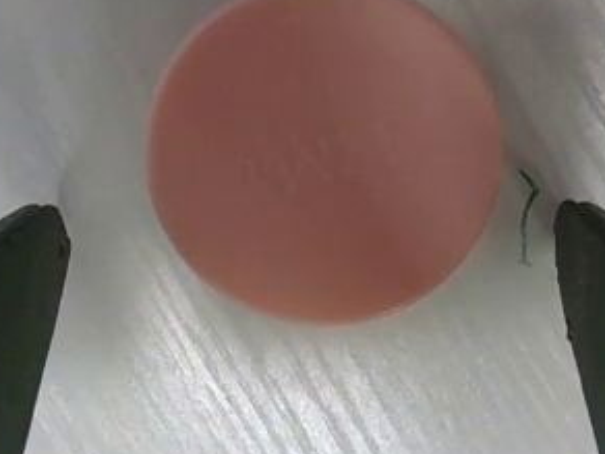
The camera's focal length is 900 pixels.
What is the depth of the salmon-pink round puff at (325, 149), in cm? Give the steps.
Real size ~ 5.4 cm
Edge pixels: (150, 149), (502, 149)
Apparent size = 502 - 150 = 352 px
Distance = focal length * real size / apparent size = 900 * 5.4 / 352 = 13.8 cm
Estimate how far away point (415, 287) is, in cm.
13.9
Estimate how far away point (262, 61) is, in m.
0.134
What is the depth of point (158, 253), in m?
0.157
